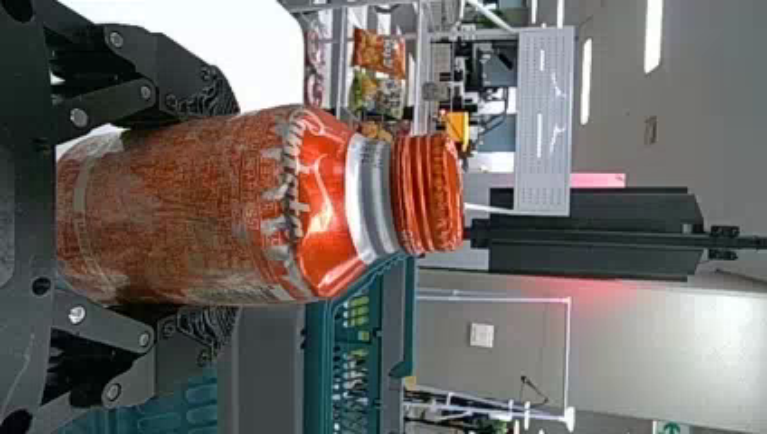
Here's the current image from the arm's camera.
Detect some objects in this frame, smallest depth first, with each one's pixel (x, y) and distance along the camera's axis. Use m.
1. teal plastic basket: [344, 375], 0.511 m
2. white metal rack: [547, 56], 1.429 m
3. white perforated panel: [543, 156], 1.430 m
4. orange snack bag: [373, 51], 1.485 m

